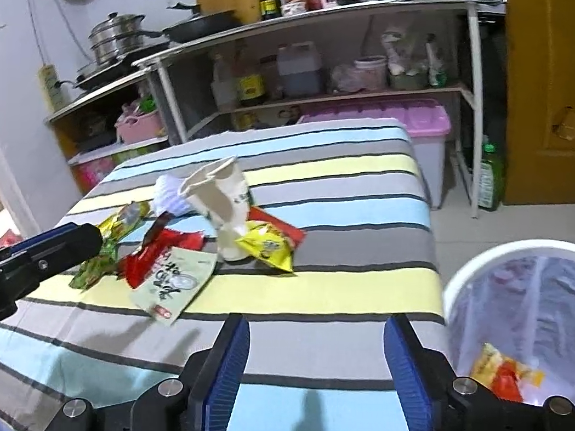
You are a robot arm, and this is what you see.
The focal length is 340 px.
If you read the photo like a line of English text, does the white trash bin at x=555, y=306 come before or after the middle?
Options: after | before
after
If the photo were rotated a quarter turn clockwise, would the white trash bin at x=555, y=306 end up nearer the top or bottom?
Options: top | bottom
bottom
